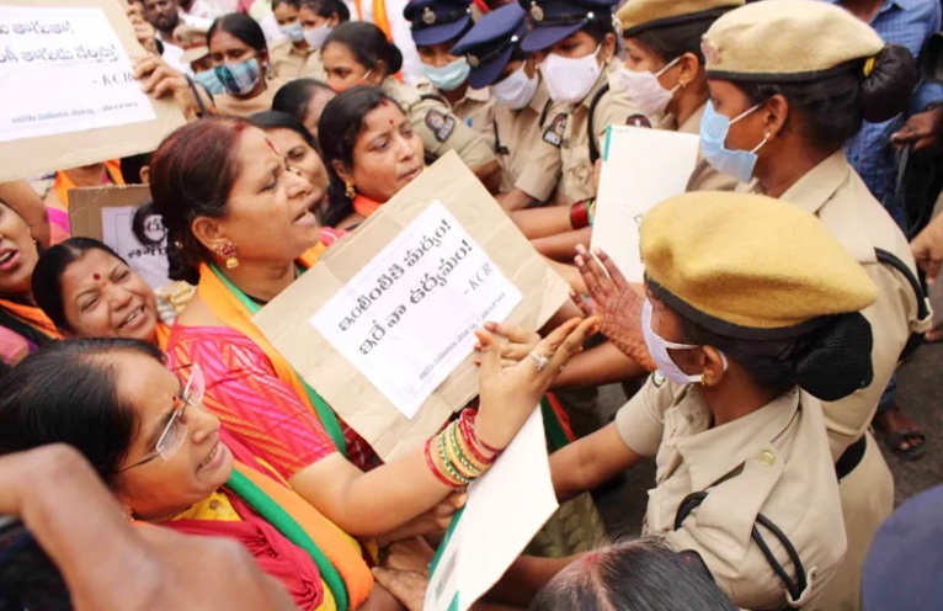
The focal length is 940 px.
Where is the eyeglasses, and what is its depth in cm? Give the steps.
Location: (177, 419)
Edges: (132, 468), (202, 370)
Apparent size = √((202 - 132)² + (468 - 370)²) = 120 px
True size ≈ 13.4 cm
Distance from the camera = focal length · true size / apparent size = 940 · 13.4 / 120 = 105.0 cm
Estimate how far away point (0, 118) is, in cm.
135.6
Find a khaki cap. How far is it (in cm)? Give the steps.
Location: (749, 265)
Edges: (640, 240), (877, 295)
Apparent size = √((877 - 640)² + (295 - 240)²) = 243 px
True size ≈ 25.8 cm
Distance from the camera = focal length · true size / apparent size = 940 · 25.8 / 243 = 99.8 cm
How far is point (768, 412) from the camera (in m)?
1.083
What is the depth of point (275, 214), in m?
1.289
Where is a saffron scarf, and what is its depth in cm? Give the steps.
Location: (241, 323)
Edges: (204, 264), (345, 456)
Apparent size = √((345 - 204)² + (456 - 264)²) = 238 px
True size ≈ 31.7 cm
Distance from the camera = focal length · true size / apparent size = 940 · 31.7 / 238 = 125.2 cm
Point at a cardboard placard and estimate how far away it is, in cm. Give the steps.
Location: (365, 256)
Edges: (318, 392), (502, 210)
Apparent size = √((502 - 318)² + (392 - 210)²) = 259 px
True size ≈ 33.8 cm
Distance from the camera = focal length · true size / apparent size = 940 · 33.8 / 259 = 122.7 cm
